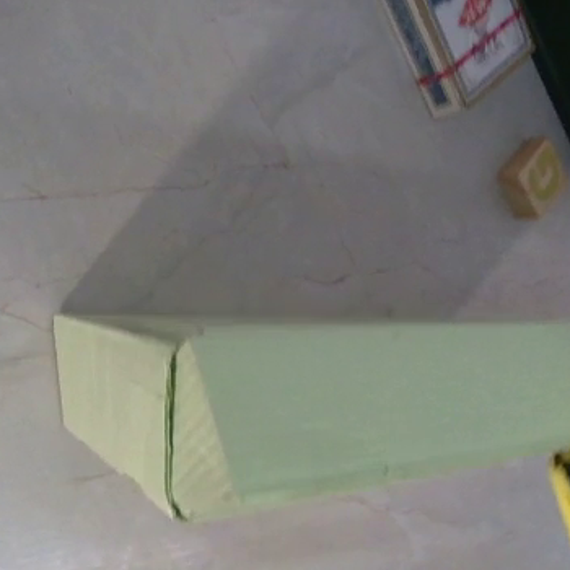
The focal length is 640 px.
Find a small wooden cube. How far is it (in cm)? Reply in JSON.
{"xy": [533, 173], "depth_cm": 31.9}
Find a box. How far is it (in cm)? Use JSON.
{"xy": [464, 36], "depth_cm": 27.5}
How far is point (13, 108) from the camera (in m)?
0.202
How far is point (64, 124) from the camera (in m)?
0.211
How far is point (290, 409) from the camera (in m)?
0.135
